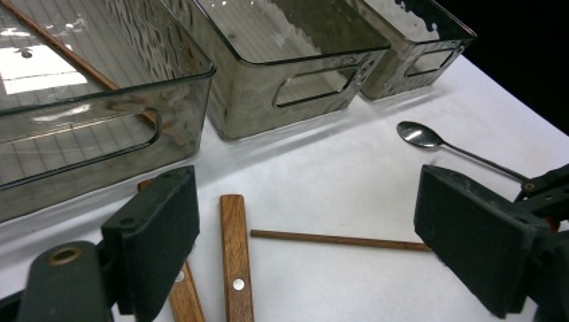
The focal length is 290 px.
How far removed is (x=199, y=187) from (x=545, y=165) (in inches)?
16.94

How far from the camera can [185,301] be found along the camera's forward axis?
0.149 meters

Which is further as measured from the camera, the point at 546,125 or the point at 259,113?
the point at 546,125

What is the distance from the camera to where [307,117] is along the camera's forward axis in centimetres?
27.3

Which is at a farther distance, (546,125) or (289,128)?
(546,125)

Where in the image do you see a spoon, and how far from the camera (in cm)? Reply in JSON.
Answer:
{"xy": [419, 136], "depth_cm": 31.6}

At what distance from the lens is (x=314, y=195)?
0.229 m

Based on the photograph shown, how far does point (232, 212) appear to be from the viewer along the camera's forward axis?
18.5cm

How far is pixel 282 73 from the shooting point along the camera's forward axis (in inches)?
7.66

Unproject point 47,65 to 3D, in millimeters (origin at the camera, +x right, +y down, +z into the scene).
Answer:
(-179, -73, 219)

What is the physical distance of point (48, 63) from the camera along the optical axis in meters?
0.220

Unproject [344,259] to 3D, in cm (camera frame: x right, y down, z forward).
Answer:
(4.2, 6.9, 20.4)

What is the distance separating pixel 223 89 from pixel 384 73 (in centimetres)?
18.3

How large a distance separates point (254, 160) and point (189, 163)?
0.049m

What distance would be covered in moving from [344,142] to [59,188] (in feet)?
0.714

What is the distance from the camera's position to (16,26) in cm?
23.1

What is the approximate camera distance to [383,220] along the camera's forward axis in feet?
0.773

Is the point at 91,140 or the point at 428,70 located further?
the point at 428,70
